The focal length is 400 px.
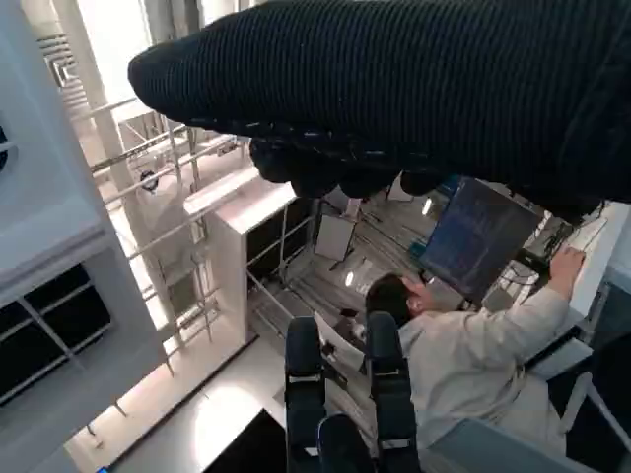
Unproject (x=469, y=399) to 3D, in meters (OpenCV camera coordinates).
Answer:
(0.397, 0.421, 1.009)

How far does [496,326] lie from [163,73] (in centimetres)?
105.8

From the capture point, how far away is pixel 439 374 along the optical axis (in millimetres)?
1035

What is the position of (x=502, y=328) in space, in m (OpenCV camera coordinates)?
(0.463, 0.231, 0.974)

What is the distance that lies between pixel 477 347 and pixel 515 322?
111 mm

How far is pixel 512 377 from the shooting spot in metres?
1.038

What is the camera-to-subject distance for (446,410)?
3.353 ft

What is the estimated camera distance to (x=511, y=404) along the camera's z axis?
1021 mm

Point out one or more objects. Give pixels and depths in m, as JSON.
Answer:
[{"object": "seated person", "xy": [463, 345], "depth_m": 1.024}]

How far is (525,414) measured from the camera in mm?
1015

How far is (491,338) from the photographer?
98.7 cm

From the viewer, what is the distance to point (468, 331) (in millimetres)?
1030

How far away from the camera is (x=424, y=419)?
105.2 cm
